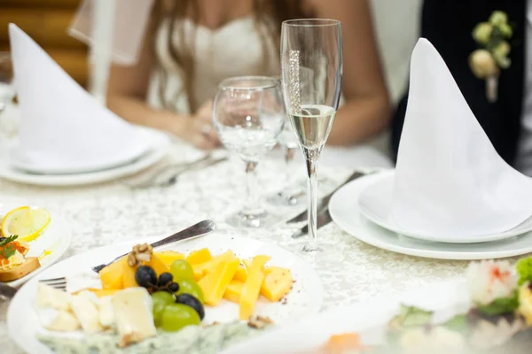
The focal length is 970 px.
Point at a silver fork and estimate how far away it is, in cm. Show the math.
Pixel: (168, 240)
Endpoints: (46, 284), (215, 224)
Size in pixels = √((215 - 46)² + (284 - 224)²) = 179 px
Real size ≈ 17.2 cm
Distance = focal length × real size / size in pixels = 970 × 17.2 / 179 = 93.2 cm
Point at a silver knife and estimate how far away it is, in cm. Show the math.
Pixel: (324, 199)
Endpoints: (287, 223), (363, 173)
Size in pixels = √((363 - 287)² + (223 - 173)²) = 91 px
Real size ≈ 9.9 cm
Distance = focal length × real size / size in pixels = 970 × 9.9 / 91 = 105.5 cm
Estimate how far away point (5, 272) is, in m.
0.851
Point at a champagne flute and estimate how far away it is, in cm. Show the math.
Pixel: (316, 96)
Endpoints: (311, 20), (313, 250)
Size in pixels = √((313 - 311)² + (250 - 20)²) = 230 px
Real size ≈ 20.5 cm
Distance = focal length × real size / size in pixels = 970 × 20.5 / 230 = 86.5 cm
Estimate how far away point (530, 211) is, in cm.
90.8
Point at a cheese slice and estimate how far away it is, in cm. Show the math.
Pixel: (133, 315)
Endpoints: (131, 288), (136, 342)
Size in pixels = √((136 - 131)² + (342 - 288)²) = 54 px
Real size ≈ 4.2 cm
Distance = focal length × real size / size in pixels = 970 × 4.2 / 54 = 75.4 cm
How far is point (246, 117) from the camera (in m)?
1.018
